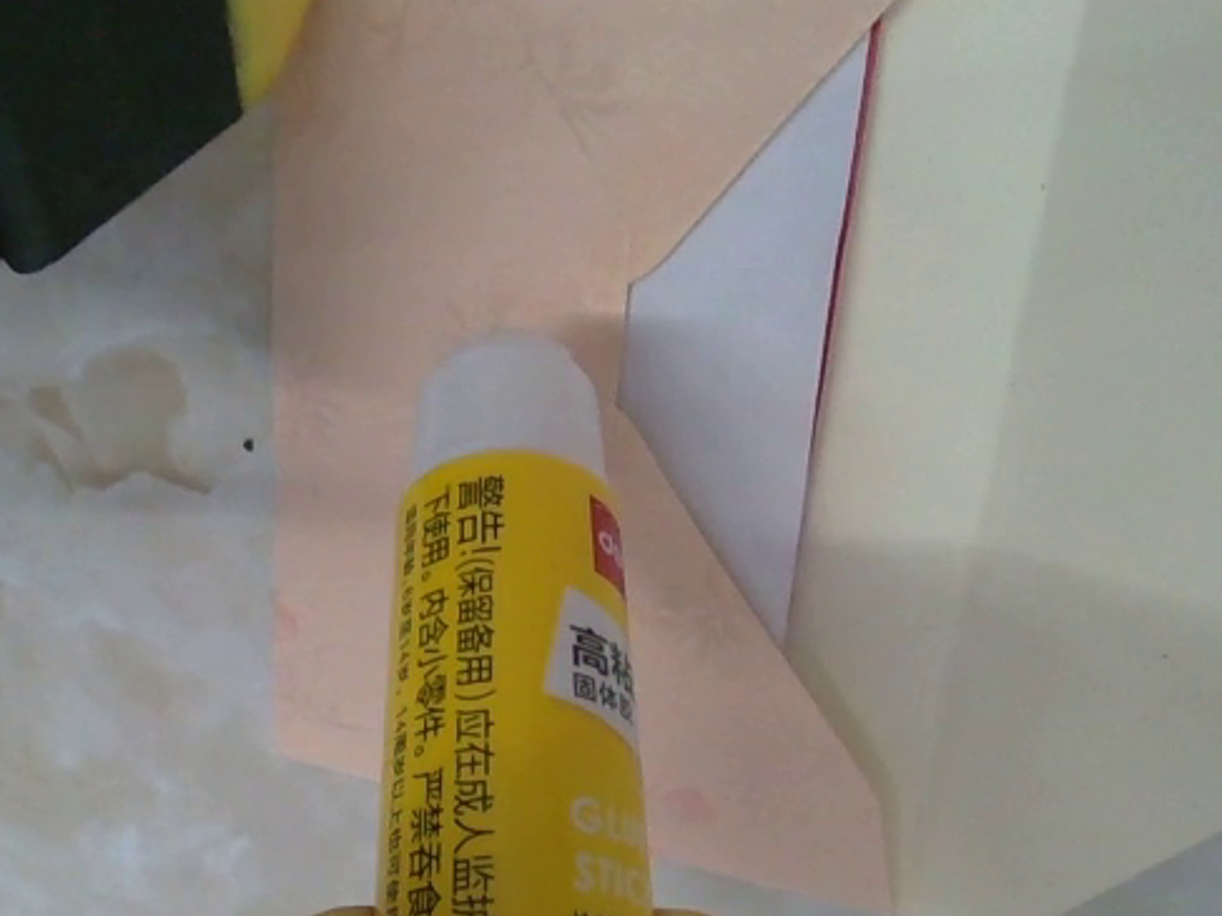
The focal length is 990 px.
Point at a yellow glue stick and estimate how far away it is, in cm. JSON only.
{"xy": [490, 661], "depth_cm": 8.4}
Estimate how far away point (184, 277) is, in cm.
17.3
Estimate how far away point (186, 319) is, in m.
0.175
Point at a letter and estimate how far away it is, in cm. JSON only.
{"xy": [749, 360], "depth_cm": 13.6}
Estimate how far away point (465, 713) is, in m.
0.082
